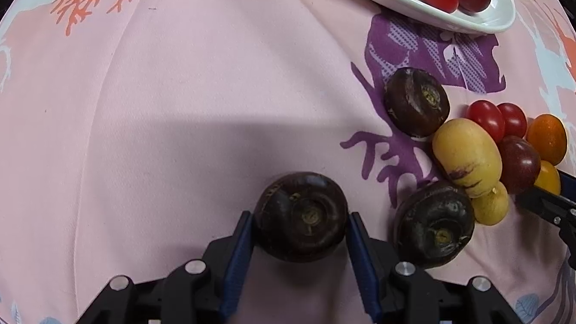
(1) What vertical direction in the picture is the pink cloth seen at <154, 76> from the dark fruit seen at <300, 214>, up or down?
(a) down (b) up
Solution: (b) up
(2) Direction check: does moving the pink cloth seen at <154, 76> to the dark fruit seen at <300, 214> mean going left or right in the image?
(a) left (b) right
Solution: (b) right
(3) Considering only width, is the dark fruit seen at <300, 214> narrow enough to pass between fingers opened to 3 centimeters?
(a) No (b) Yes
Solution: (a) No
